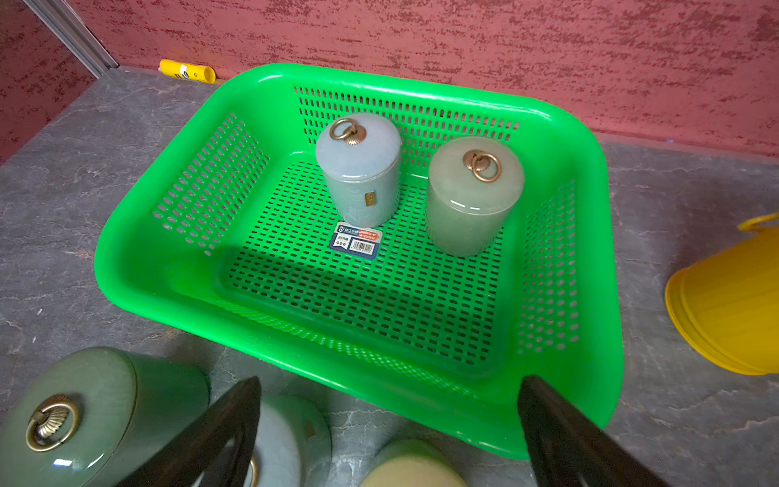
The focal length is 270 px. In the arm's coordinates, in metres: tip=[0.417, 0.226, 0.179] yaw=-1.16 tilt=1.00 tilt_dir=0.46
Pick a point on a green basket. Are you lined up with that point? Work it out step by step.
Green basket: at (423, 330)
Spot straight below the gripper: (394, 401)
Gap right in the picture: about 0.023 m
Gap up in the picture: about 0.059 m
Picture right, in the arm's axes = (cos(yaw), sin(yaw)) = (cos(-1.16), sin(-1.16)) = (0.399, -0.917)
Picture up, in the arm's axes = (-sin(yaw), cos(yaw)) = (0.917, 0.399)
Move = gap right * picture right + gap up * picture up = 0.023 * (0.399, -0.917) + 0.059 * (0.917, 0.399) = (0.063, 0.002) m
New position = tip + move = (0.417, 0.226) + (0.063, 0.002) = (0.480, 0.228) m
Length of the move = sqrt(0.063^2 + 0.002^2) = 0.063 m
Lined up (within 0.02 m)? 0.063 >= 0.02, so no
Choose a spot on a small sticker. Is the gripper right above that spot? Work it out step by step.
Small sticker: at (355, 240)
Spot straight below the gripper: (394, 401)
Gap right in the picture: about -0.047 m
Gap up in the picture: about 0.149 m
Picture right, in the arm's axes = (cos(yaw), sin(yaw)) = (cos(-1.16), sin(-1.16)) = (0.399, -0.917)
Picture up, in the arm's axes = (-sin(yaw), cos(yaw)) = (0.917, 0.399)
Move = gap right * picture right + gap up * picture up = -0.047 * (0.399, -0.917) + 0.149 * (0.917, 0.399) = (0.118, 0.103) m
New position = tip + move = (0.417, 0.226) + (0.118, 0.103) = (0.535, 0.329) m
Length of the move = sqrt(0.118^2 + 0.103^2) = 0.157 m
Lined up (within 0.02 m)? 0.157 >= 0.02, so no
